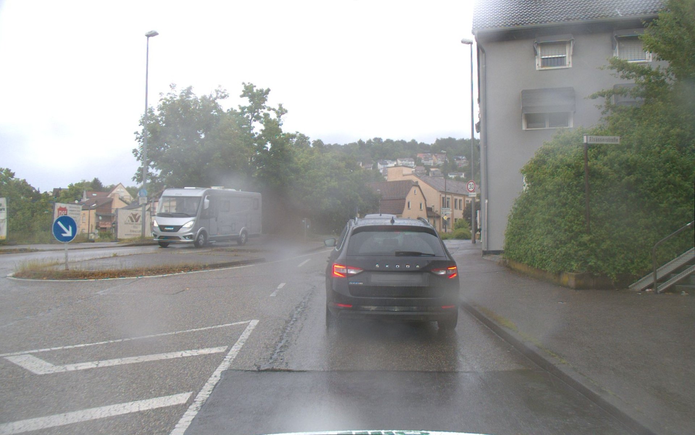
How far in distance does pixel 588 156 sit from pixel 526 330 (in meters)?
5.73

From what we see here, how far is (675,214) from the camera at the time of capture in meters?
11.9

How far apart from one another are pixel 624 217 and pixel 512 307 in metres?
4.16

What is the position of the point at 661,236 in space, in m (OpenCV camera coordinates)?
(6.19, 0.43, 11.73)

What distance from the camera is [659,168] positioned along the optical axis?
1227 cm

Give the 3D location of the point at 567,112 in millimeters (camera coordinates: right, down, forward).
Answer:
(7391, -3327, 20164)

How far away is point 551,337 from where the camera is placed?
23.1ft

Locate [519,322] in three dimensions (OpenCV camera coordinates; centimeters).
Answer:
(225, 140, 790)

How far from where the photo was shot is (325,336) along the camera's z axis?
717 cm

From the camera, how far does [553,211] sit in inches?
481

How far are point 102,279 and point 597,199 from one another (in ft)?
35.5

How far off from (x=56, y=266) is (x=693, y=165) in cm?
1369

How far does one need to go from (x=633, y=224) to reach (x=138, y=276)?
10.9 metres

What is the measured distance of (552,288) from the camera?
1130 cm

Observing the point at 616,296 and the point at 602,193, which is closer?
the point at 616,296

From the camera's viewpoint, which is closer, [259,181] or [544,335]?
[544,335]

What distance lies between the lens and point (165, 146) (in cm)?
3284

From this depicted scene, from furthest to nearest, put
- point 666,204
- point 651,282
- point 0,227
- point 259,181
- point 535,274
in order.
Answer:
1. point 259,181
2. point 0,227
3. point 535,274
4. point 666,204
5. point 651,282

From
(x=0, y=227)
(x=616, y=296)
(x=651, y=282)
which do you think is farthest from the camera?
(x=0, y=227)

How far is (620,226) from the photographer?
1170 cm

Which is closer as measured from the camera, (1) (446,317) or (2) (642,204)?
(1) (446,317)

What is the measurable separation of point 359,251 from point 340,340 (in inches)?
38.7

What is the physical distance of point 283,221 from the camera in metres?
43.8
